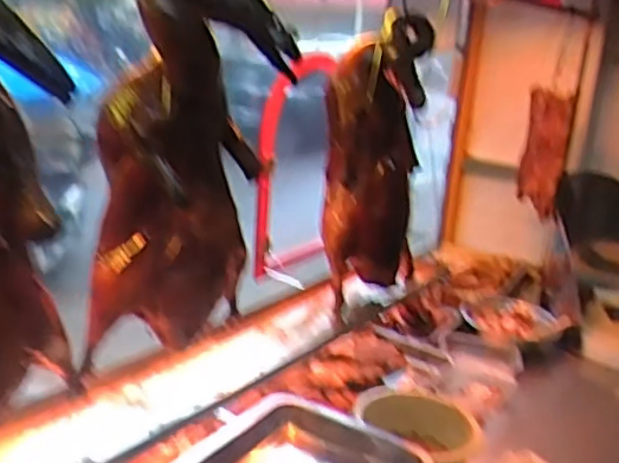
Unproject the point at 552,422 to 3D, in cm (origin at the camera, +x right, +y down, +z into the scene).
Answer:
(60.3, 47.3, 165.9)

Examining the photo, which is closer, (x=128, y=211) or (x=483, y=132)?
(x=128, y=211)

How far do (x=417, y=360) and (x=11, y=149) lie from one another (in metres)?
1.14

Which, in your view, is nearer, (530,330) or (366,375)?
(366,375)

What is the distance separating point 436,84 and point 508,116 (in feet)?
1.06

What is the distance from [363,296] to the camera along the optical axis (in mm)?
1004

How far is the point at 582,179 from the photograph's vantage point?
1.91m

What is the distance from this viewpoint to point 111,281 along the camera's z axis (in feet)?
1.93

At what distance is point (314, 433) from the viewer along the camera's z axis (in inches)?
40.06

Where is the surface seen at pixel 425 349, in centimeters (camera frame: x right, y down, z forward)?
(25.1, 25.6, 144.8)

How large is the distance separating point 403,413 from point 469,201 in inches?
47.04

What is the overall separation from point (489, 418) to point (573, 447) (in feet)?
1.63

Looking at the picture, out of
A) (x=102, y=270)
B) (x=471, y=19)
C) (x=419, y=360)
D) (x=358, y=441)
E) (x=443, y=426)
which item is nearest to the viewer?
(x=102, y=270)

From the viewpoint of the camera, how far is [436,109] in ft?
7.35

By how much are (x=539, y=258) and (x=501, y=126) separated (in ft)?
1.35

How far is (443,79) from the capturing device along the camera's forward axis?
7.196 feet

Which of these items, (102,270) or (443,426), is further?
(443,426)

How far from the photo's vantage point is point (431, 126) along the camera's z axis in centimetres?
227.7

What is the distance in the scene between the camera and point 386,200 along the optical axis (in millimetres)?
924

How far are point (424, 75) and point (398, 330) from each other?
98.6 centimetres

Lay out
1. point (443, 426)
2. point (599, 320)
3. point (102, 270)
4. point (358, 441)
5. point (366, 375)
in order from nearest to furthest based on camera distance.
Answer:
point (102, 270), point (358, 441), point (443, 426), point (366, 375), point (599, 320)

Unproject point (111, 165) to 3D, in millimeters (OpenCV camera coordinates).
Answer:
(-170, -57, 579)

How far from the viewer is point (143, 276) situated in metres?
0.59
